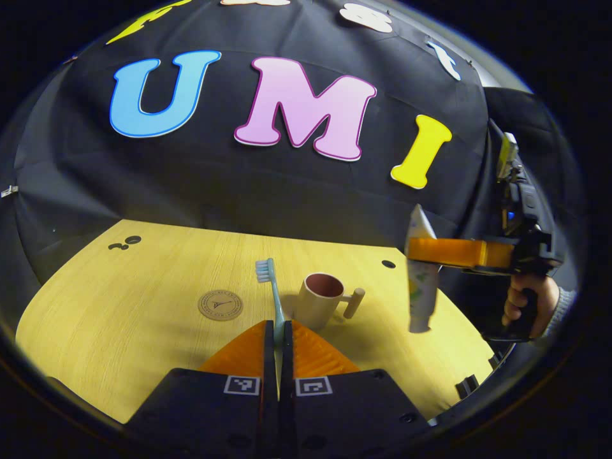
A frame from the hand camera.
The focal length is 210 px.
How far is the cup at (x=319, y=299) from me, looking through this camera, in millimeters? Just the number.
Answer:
317
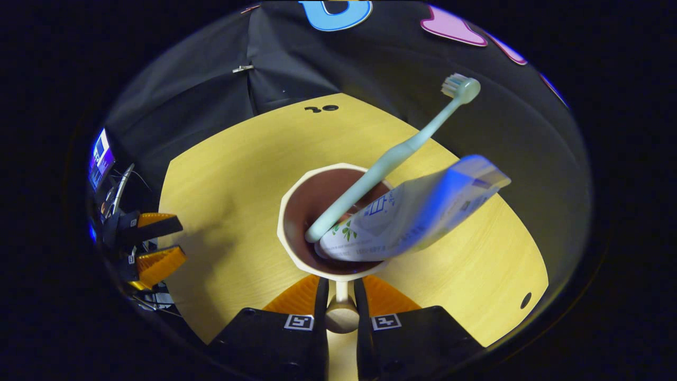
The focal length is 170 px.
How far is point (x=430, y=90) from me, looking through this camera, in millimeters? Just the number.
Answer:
259
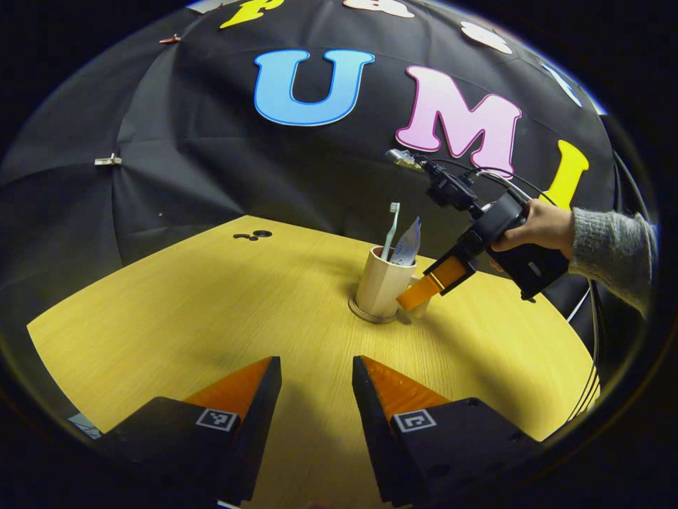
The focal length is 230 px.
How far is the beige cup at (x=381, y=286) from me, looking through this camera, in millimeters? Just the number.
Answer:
330
